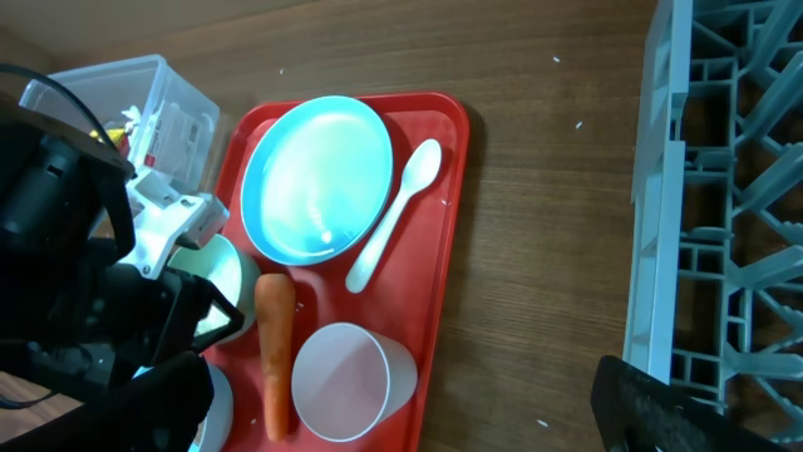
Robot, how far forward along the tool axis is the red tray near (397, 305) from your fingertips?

22.9 centimeters.

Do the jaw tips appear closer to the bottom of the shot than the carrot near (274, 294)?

Yes.

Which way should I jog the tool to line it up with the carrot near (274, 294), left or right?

Left.

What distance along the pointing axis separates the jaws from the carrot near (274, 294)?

24.5 centimeters.

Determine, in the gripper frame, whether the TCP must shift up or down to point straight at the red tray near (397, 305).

Down.

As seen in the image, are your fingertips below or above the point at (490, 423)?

Above.

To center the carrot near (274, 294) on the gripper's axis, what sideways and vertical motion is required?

Left: 11.6 centimeters, down: 14.5 centimeters.

